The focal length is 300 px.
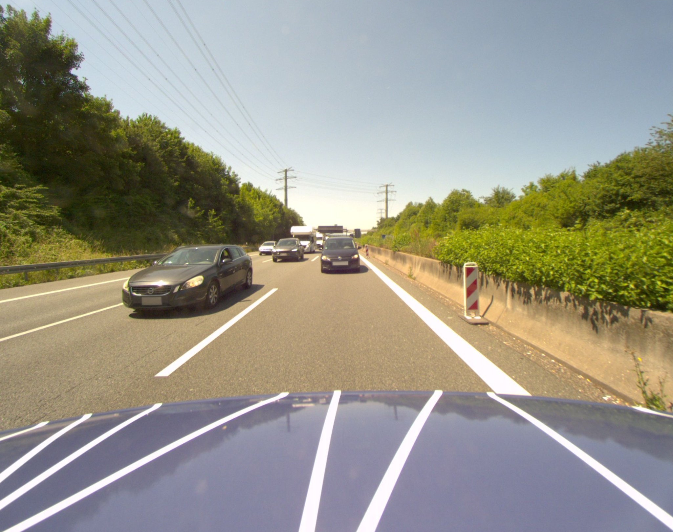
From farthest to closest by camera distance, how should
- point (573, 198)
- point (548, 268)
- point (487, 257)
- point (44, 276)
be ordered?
1. point (573, 198)
2. point (44, 276)
3. point (487, 257)
4. point (548, 268)

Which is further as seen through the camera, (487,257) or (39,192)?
(39,192)

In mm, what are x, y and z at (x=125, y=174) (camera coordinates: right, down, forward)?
(-20438, -8851, 28363)

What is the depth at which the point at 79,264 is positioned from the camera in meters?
14.8

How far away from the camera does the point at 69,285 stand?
41.2 feet

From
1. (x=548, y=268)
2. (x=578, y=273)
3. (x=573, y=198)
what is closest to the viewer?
(x=578, y=273)

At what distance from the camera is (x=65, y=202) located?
21892 mm

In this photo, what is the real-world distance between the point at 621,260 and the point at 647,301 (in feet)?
2.75

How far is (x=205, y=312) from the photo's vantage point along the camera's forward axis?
671 cm

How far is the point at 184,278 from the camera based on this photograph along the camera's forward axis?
6.47 metres

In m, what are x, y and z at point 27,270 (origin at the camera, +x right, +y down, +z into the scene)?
(-12.71, 0.14, 12.39)

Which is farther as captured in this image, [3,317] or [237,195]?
[237,195]

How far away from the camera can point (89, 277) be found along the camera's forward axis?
587 inches

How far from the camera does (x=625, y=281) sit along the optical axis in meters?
2.80

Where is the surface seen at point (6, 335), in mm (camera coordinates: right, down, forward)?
(-6263, 1294, 5822)

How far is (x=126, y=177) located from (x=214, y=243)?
1201 cm

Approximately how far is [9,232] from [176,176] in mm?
26460

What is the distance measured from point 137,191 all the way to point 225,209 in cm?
1488

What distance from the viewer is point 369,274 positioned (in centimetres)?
1345

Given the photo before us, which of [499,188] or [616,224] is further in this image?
[499,188]

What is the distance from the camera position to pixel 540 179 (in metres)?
48.1

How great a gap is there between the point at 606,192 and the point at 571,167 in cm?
2013

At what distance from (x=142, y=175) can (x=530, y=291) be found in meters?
37.3
